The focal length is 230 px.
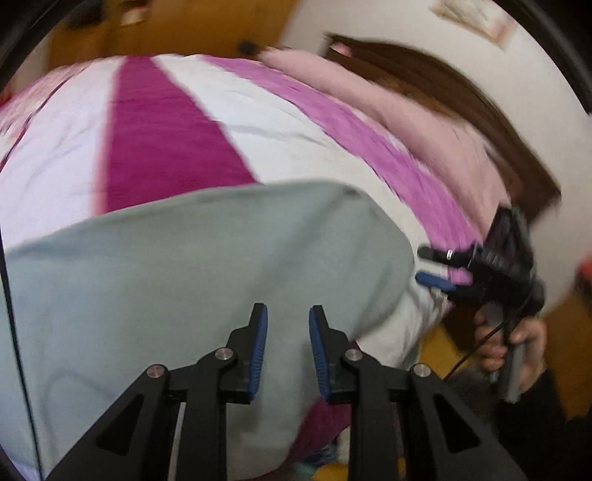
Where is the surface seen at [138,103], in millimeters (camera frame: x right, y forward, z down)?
(-291, 303, -294)

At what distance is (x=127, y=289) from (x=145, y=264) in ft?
0.073

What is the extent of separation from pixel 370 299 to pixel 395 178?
0.395 m

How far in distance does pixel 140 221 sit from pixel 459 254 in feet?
1.052

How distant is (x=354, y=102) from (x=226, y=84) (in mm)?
618

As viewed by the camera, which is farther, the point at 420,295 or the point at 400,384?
the point at 420,295

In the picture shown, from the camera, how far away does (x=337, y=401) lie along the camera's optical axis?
0.066 m

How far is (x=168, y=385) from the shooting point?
2.46 inches

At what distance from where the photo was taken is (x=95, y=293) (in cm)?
10.8

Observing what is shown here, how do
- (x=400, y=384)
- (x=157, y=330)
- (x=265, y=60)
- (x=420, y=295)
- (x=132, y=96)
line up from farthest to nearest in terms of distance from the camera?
(x=265, y=60) > (x=132, y=96) > (x=420, y=295) > (x=157, y=330) > (x=400, y=384)

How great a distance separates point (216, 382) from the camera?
0.207 ft

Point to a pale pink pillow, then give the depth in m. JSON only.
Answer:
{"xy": [425, 122], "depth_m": 0.666}

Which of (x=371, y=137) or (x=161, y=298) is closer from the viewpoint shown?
(x=161, y=298)

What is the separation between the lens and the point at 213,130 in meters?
0.311

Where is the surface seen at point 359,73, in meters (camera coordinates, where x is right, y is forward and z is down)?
(0.525, 1.196, -1.289)

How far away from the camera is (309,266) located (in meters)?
0.199

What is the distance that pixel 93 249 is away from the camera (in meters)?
0.118

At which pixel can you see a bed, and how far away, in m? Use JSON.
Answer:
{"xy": [281, 122], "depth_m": 0.421}

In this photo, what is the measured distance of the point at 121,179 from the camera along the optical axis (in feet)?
0.618
